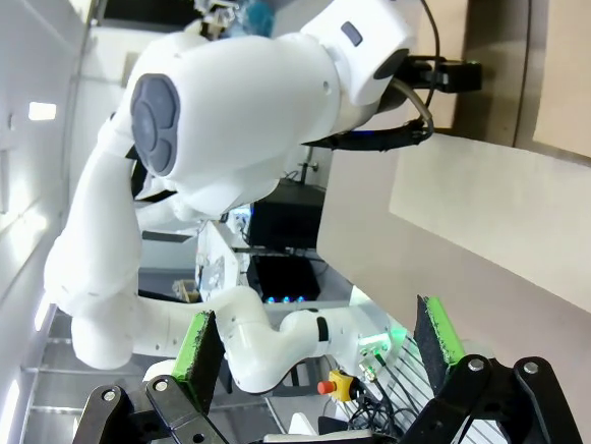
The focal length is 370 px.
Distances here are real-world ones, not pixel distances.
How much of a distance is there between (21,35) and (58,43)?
1348mm

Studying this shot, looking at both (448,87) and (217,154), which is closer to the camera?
(217,154)

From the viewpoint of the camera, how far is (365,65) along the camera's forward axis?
236mm

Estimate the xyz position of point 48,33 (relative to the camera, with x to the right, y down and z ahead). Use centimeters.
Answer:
(-276.3, -210.9, 306.8)

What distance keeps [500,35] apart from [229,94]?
17.76 inches

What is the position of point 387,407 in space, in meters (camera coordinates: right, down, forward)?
(0.221, 0.450, 0.800)

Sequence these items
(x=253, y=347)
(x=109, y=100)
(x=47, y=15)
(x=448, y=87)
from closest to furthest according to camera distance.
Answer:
(x=448, y=87)
(x=253, y=347)
(x=47, y=15)
(x=109, y=100)

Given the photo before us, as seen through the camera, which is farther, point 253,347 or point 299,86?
point 253,347

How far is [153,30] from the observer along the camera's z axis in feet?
18.036

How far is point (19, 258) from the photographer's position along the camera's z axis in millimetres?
2999

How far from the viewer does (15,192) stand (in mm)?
2872

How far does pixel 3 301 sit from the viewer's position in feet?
8.317

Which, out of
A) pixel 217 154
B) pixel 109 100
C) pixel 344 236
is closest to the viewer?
pixel 217 154

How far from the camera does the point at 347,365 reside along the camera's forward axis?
0.850 meters

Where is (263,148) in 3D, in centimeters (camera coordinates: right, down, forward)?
(-2.0, -4.7, 23.3)

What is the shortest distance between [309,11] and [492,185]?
3114 millimetres

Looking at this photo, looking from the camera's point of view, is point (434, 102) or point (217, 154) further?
point (434, 102)

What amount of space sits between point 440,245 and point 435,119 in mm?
215

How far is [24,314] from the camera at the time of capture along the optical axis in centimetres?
307.2

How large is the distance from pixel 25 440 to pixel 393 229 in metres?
4.043

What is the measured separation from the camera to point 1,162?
2.445 m

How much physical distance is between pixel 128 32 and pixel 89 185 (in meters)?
6.488

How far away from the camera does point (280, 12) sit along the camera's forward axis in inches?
138.66
